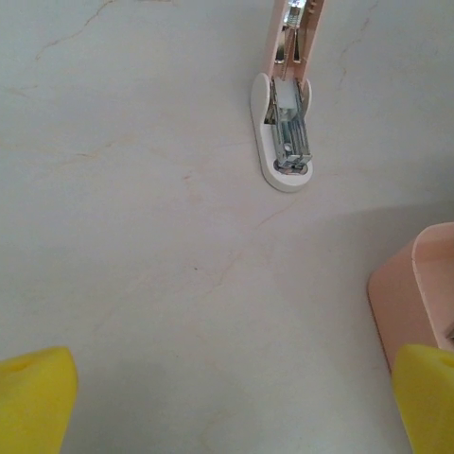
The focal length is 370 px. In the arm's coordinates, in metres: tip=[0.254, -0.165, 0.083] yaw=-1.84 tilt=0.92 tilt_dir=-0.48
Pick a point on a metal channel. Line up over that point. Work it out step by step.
Metal channel: pixel (289, 143)
Where the gripper would land: (190, 380)
Gap right in the picture ≈ 0.045 m
Gap up in the picture ≈ 0.115 m
Picture right, in the arm's axes = (cos(yaw), sin(yaw)) = (cos(-1.84), sin(-1.84)) = (-0.266, -0.964)
Picture up, in the arm's axes = (-sin(yaw), cos(yaw)) = (0.964, -0.266)
Move = gap right × picture right + gap up × picture up = 0.045 × (-0.266, -0.964) + 0.115 × (0.964, -0.266) = (0.099, -0.074) m
New position = tip + move = (0.254, -0.165) + (0.099, -0.074) = (0.353, -0.239) m
Distance to move = √(0.099² + (-0.074)²) = 0.124 m
Lined up already (within 0.02 m)? 0.124 ≥ 0.02, so no
